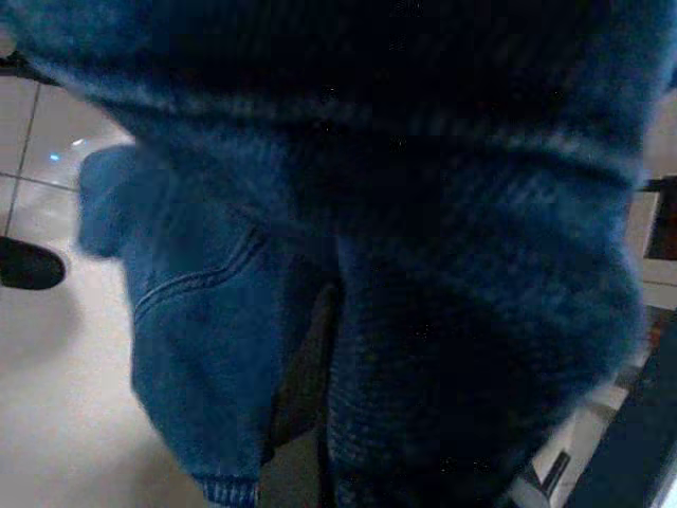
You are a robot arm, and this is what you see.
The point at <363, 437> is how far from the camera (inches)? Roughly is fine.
approximately 2 inches
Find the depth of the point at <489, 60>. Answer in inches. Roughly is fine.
approximately 2 inches
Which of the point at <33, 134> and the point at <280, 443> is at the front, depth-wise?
the point at <280, 443>
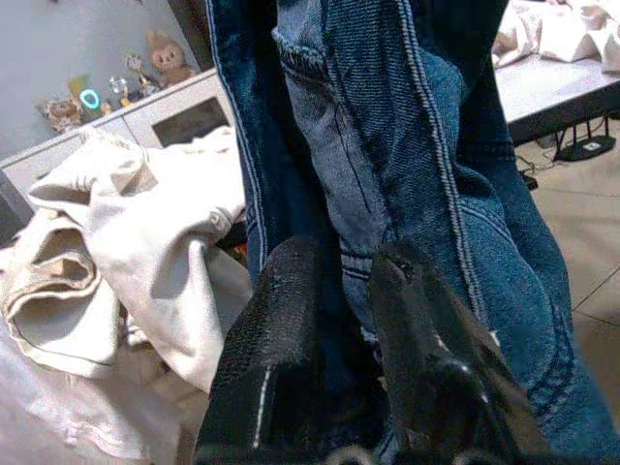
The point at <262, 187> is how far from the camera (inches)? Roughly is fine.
approximately 7 inches
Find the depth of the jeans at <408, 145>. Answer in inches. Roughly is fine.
approximately 4 inches
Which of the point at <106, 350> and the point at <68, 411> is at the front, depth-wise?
the point at <106, 350>
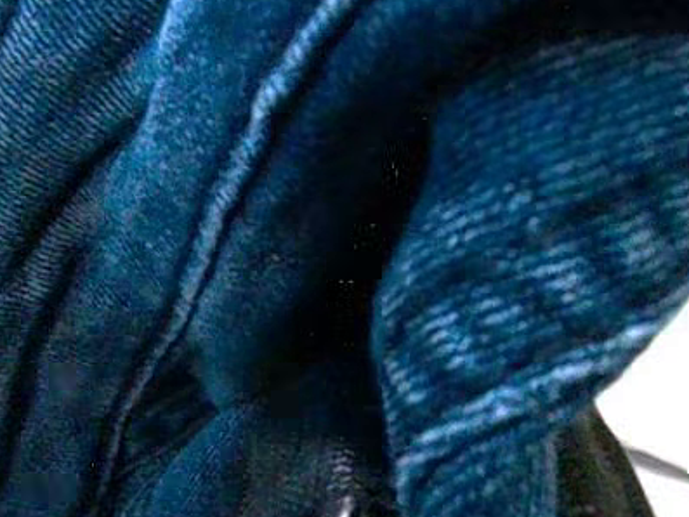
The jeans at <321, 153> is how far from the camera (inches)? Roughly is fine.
approximately 2 inches
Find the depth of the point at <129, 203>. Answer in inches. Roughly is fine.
approximately 3 inches
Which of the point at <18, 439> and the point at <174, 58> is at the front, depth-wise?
the point at <174, 58>
